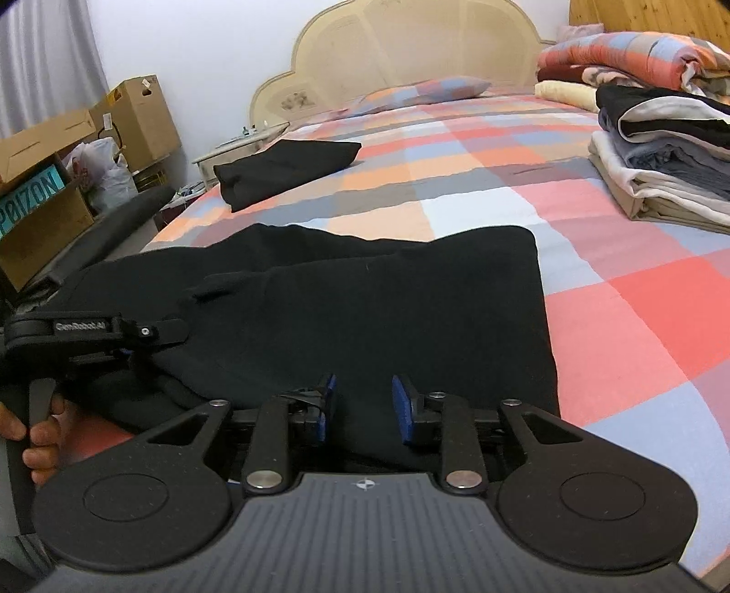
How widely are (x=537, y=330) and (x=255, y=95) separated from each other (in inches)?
74.37

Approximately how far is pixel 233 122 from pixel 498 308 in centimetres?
193.1

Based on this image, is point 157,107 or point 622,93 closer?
point 622,93

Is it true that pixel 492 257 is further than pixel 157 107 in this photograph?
No

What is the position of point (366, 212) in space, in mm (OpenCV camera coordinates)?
(-4, -93, 367)

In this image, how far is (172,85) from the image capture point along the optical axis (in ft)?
4.658

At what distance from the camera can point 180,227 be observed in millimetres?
534

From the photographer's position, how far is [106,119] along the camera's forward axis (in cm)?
121.6

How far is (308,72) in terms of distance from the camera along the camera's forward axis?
145.9cm

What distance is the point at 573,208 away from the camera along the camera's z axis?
0.912ft

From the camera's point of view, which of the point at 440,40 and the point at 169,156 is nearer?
the point at 440,40

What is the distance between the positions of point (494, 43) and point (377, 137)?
1.281 meters

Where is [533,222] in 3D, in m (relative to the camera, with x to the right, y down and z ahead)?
(0.144, -0.065, 0.270)

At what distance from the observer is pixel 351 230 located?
1.102 ft

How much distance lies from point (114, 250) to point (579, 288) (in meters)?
1.250

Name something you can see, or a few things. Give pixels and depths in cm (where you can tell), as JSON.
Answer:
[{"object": "checked bedspread", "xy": [593, 255], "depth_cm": 21.4}, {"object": "folded black garment", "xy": [283, 168], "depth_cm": 57.2}, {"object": "nightstand", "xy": [237, 151], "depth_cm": 134.6}, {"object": "headboard", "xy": [402, 49], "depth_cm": 138.7}, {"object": "rolled quilt", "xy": [639, 49]}]

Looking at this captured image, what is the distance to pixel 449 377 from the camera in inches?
5.48

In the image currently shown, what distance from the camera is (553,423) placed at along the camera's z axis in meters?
0.075
